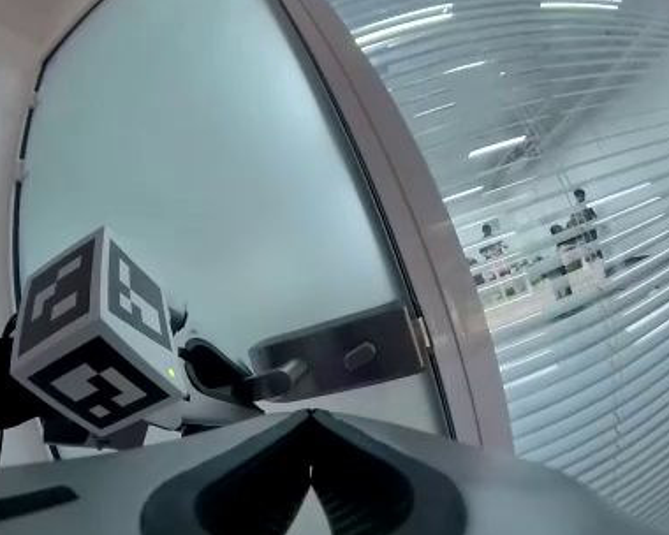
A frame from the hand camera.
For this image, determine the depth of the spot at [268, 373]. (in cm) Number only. 21.4
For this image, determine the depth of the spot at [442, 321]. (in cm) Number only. 23.4
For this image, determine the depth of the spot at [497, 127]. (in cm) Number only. 24.7
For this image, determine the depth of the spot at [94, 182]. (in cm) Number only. 37.1
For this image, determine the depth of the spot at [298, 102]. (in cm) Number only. 30.6
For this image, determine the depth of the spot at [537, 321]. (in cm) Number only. 22.6
